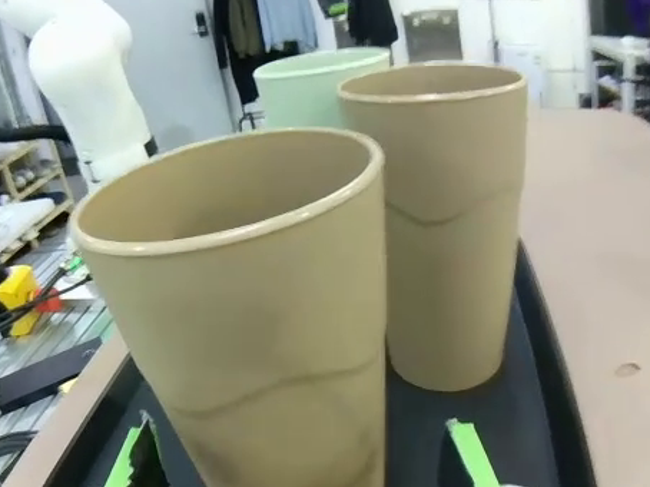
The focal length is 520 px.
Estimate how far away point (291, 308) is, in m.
0.11
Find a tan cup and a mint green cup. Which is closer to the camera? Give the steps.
Tan cup: pixel (232, 252), depth ≈ 10.3 cm
Mint green cup: pixel (298, 85), depth ≈ 27.8 cm
Depths: 10.3 < 27.8
Answer: tan cup
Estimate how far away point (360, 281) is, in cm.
12.4
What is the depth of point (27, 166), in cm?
300.9
